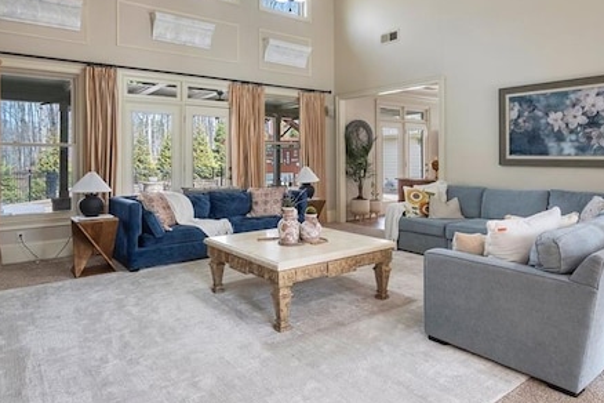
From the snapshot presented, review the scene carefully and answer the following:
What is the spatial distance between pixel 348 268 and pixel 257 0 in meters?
5.15

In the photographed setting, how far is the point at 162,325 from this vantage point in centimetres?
309

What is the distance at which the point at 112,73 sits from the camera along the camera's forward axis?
17.5 feet

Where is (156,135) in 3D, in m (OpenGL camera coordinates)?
(-2.07, 0.94, -5.93)

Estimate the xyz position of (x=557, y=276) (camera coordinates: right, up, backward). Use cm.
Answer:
(130, -38, -216)

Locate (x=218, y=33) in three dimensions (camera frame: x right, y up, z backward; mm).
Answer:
(-1277, 2574, -6286)

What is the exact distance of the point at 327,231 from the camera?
4161mm

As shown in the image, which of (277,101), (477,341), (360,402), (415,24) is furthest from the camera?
(277,101)

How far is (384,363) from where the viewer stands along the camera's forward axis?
2482mm

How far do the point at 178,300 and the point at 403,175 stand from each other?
6.89m

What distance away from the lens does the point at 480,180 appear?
559 cm

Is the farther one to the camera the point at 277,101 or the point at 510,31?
the point at 277,101

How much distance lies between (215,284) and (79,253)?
5.51ft

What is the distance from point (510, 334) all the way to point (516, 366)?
171 millimetres

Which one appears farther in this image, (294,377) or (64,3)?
(64,3)

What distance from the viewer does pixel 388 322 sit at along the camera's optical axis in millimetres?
3092

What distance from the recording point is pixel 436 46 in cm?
590

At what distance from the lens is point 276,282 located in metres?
2.95

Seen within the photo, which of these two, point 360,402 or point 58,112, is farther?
point 58,112

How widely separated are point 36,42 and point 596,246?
5851mm

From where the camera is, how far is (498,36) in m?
5.20

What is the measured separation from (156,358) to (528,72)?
16.3ft

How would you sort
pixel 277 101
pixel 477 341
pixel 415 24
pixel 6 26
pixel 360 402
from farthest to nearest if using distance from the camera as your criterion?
pixel 277 101 → pixel 415 24 → pixel 6 26 → pixel 477 341 → pixel 360 402
